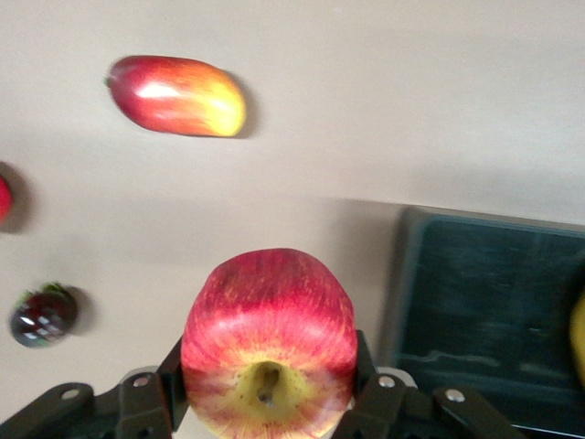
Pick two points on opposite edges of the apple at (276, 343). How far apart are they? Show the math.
Physical size ≈ 6.1 cm
Endpoints: (182, 343), (356, 343)
Size in the image = 356 − 182 = 174 px
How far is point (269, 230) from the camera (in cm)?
35.8
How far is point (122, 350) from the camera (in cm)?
40.9
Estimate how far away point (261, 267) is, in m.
0.124
